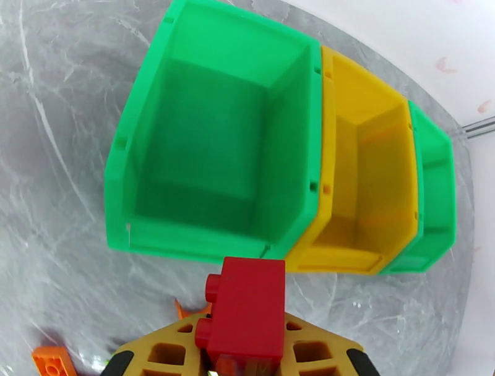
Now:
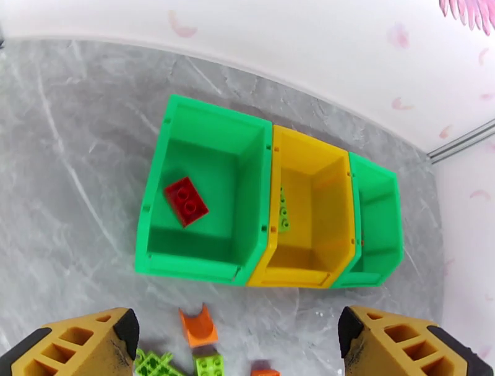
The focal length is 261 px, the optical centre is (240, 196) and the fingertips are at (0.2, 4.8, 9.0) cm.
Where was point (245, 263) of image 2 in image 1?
[279, 239]
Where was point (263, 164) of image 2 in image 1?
[311, 93]
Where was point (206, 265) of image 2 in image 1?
[217, 243]
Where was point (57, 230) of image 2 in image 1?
[15, 187]
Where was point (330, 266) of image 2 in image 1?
[383, 247]
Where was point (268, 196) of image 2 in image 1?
[319, 139]
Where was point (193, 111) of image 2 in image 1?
[208, 14]
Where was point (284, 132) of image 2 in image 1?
[335, 55]
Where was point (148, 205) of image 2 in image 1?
[124, 138]
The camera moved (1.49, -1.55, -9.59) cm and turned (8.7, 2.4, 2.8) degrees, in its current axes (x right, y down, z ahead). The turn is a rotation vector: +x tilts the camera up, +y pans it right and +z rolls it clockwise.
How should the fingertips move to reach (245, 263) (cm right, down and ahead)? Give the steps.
Match in image 1: (279, 239)
Lens distortion: small
Without the rotation = (279, 239) rotated by (-8.7, -2.4, -2.8) degrees = (272, 279)
Disparity in x = 272 - 245 = 27 px
Pixels from centre = 272 - 240 = 32 px
Depth = (focal length * move right - pixels from centre * move ahead) / disparity = (261 * 1.49 - 32 * (-9.59)) / 27 = (388.89 - (-306.88)) / 27 = 695.77 / 27 = 25.8 cm
Right of the camera ≈ 0.6 cm
Down from the camera ≈ 6.8 cm
From the fingertips = (right, down, depth) - fingertips = (0.6, 6.8, 25.8) - (0.2, 4.8, 9.0) = (0.4, 2.0, 16.8) cm
If I closed now, would that point be between the fingertips? no
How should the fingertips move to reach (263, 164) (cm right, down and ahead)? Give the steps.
Match in image 1: (311, 93)
Lens distortion: too large to triangulate
Estimated depth ≈ 27.0 cm
Right of the camera = (x - centre x) * depth / focal length = (263 - 240) * 27.0 / 261 = 2.4 cm
Down from the camera = (y - centre y) * depth / focal length = (164 - 196) * 27.0 / 261 = -3.3 cm
From the fingertips = (right, down, depth) - fingertips = (2.4, -3.3, 27.0) - (0.2, 4.8, 9.0) = (2.2, -8.1, 18.0) cm
If I closed now, would that point be between the fingertips? no
